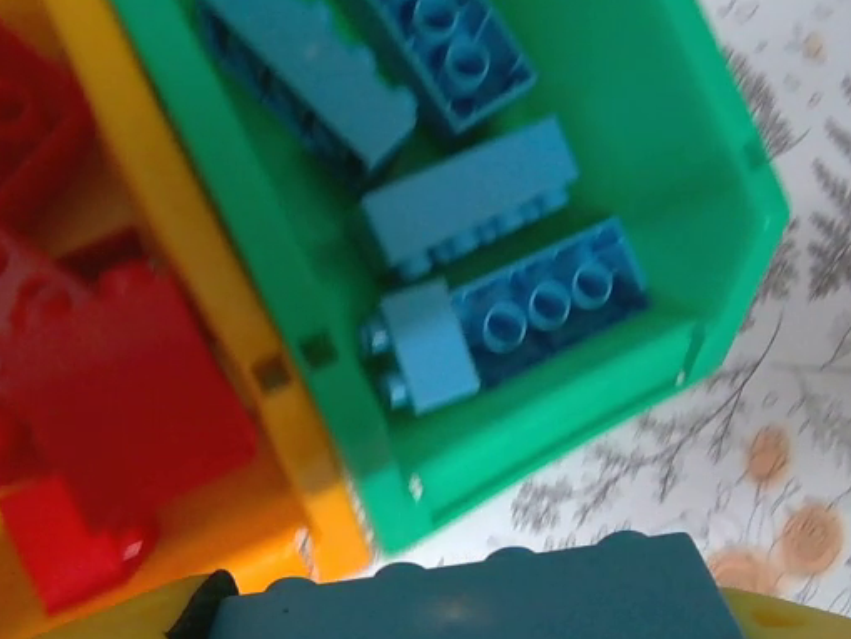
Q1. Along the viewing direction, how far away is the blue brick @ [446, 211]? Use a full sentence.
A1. The distance from the camera to the blue brick @ [446, 211] is 17.9cm.

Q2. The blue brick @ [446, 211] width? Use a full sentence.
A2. The blue brick @ [446, 211] has a width of 2.7cm.

